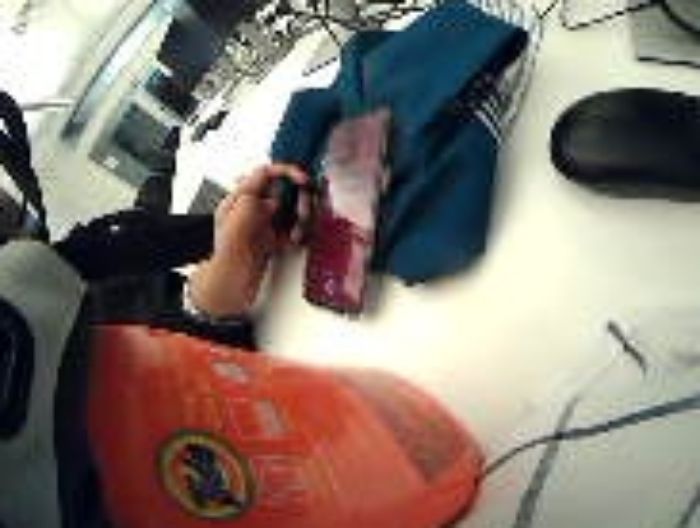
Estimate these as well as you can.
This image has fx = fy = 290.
Prompt: Tell me if the point at (311, 338) is farther away than the point at (445, 273).
Response: yes

Prompt: Check if the point at (625, 223) is closer to camera than the point at (258, 66).
Response: yes

Prompt: Would you say the point at (525, 93) lies more than 0.3 m from where the camera is?
Response: no

Prompt: How far from the camera would you say the point at (495, 70) is (m)?
Response: 0.170 m

Prompt: depth of the point at (315, 124)
Use m.
Response: 0.295 m

